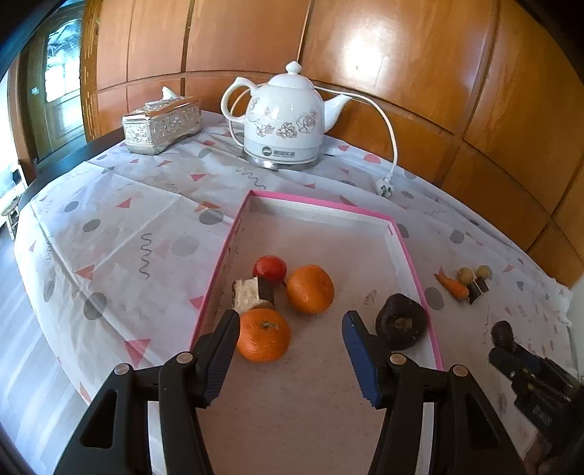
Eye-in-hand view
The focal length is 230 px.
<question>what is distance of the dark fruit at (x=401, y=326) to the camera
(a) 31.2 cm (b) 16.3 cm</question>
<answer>(b)</answer>
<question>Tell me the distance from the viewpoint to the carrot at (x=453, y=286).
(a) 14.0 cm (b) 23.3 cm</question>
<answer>(b)</answer>
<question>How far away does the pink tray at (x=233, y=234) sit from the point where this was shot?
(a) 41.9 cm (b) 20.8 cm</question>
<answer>(b)</answer>
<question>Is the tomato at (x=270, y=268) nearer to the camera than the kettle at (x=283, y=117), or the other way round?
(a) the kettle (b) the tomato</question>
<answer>(b)</answer>
